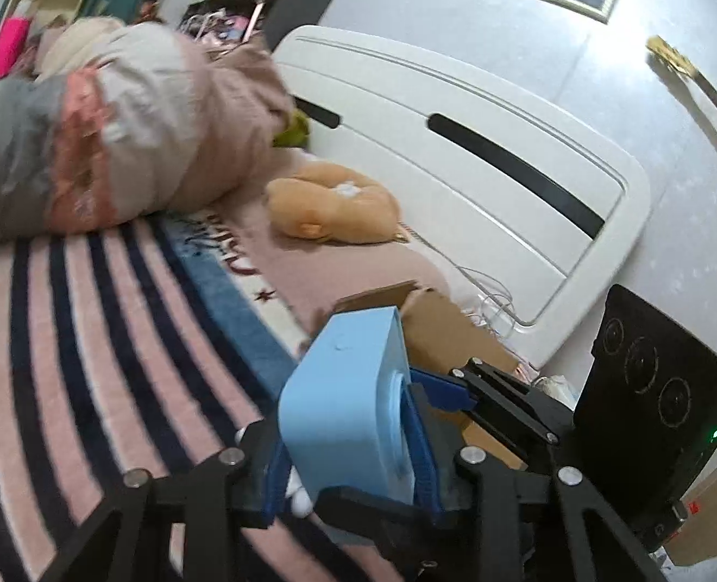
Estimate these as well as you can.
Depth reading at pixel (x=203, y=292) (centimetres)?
46.5 centimetres.
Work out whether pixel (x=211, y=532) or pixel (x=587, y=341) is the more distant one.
Pixel (x=587, y=341).
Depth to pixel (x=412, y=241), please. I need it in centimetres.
74.7 centimetres.
